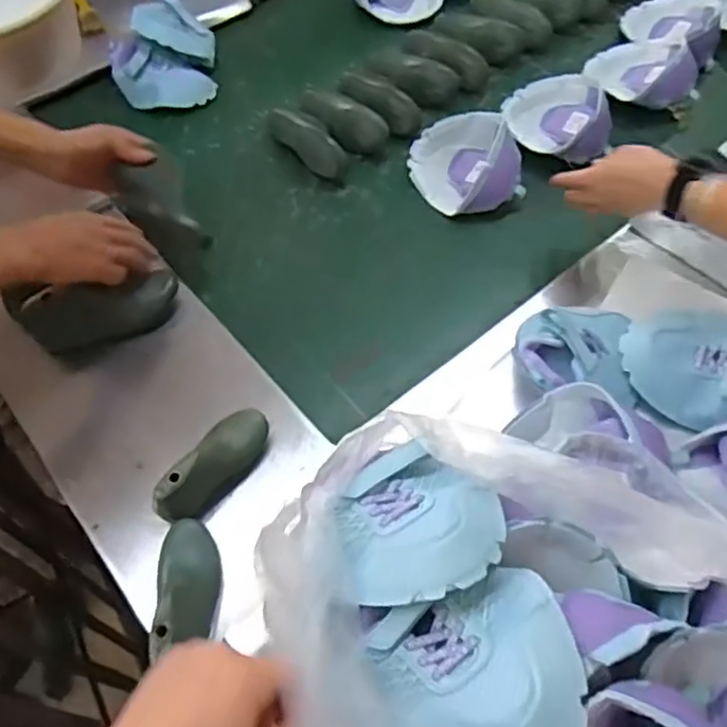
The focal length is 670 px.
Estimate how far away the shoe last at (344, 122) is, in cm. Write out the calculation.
Edges: (303, 92), (384, 147)
Actual size ~ 14.7 cm
Size in the image = sqrt((384 - 303)**2 + (147 - 92)**2) = 98 px
Distance from the camera = focal length * actual size / size in the image = 670 * 14.7 / 98 = 100.5 cm
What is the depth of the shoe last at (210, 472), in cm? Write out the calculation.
Edges: (160, 517), (266, 417)
Actual size ~ 14.5 cm
Size in the image = sqrt((266 - 160)**2 + (517 - 417)**2) = 146 px
Distance from the camera = focal length * actual size / size in the image = 670 * 14.5 / 146 = 66.5 cm
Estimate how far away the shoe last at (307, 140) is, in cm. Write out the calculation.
Edges: (272, 110), (345, 173)
Actual size ~ 14.1 cm
Size in the image = sqrt((345 - 272)**2 + (173 - 110)**2) = 96 px
Distance from the camera = focal length * actual size / size in the image = 670 * 14.1 / 96 = 98.4 cm
